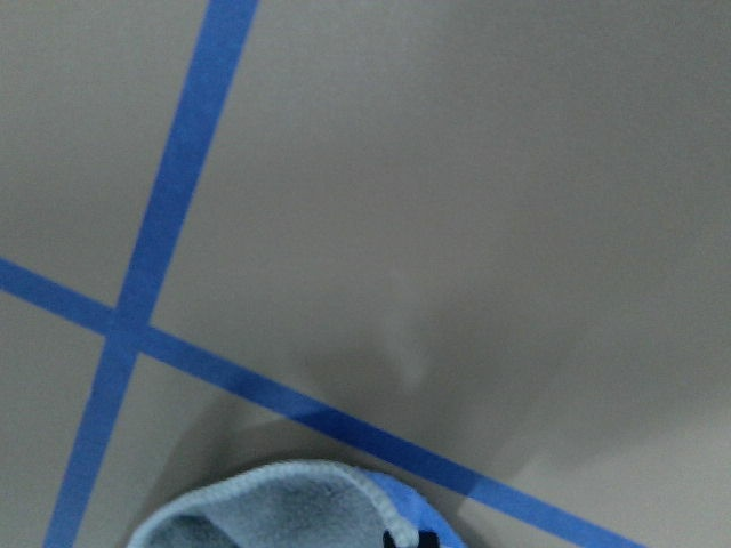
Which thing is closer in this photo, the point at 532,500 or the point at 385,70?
the point at 385,70

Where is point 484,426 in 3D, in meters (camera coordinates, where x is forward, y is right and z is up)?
(0.152, 0.034, -0.044)

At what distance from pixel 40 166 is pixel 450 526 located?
15.3 cm

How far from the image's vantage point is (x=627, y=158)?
4.73 inches

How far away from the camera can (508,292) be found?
13.5 centimetres

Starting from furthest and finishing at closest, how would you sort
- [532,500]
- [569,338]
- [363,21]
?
[532,500] > [569,338] > [363,21]

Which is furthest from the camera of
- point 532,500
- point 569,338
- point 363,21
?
point 532,500

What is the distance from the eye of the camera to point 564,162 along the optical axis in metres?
0.12

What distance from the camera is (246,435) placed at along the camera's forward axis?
16.1cm

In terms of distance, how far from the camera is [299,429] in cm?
15.9

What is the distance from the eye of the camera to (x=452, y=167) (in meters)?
0.12

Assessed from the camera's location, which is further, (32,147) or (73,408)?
(73,408)

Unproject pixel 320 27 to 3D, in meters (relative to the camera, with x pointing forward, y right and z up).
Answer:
(0.115, -0.010, 0.053)

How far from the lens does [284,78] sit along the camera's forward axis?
12.0 centimetres

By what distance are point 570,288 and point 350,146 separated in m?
0.07

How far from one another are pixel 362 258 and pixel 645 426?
9.2cm

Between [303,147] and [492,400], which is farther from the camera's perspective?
[492,400]

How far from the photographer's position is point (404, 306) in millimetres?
140

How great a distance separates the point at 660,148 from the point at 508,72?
3.9 centimetres

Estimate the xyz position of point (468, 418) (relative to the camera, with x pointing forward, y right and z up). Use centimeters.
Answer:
(15.2, 2.9, -4.2)

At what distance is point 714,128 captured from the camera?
11.6 cm

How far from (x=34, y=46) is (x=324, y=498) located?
14.1 centimetres

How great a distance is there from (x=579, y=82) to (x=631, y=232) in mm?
38
